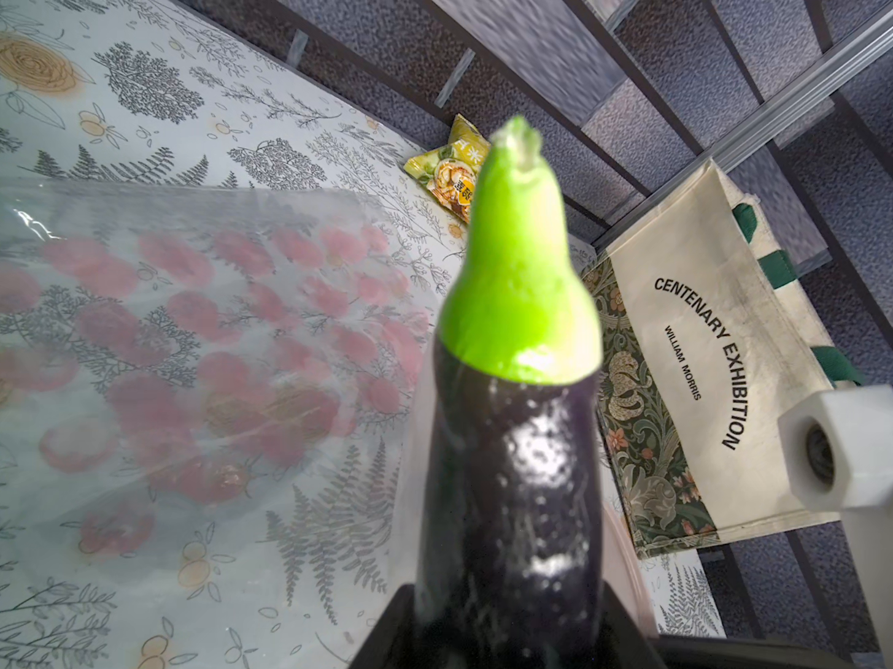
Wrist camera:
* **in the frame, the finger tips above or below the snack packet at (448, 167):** Below
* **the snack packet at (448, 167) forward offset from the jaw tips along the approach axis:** 424 millimetres
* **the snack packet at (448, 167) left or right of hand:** Left
